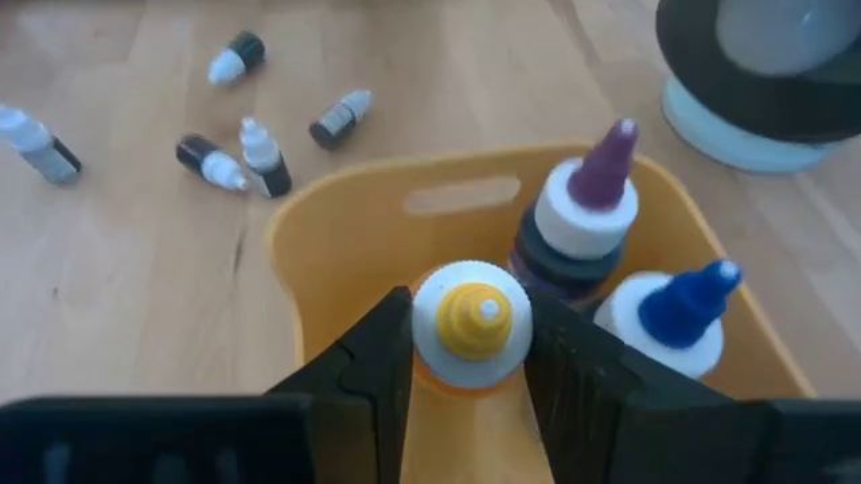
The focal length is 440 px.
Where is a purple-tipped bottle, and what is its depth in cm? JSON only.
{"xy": [591, 202], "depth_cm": 12.0}
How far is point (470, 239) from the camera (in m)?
0.19
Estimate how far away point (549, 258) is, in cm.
13.4
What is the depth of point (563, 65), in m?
0.33
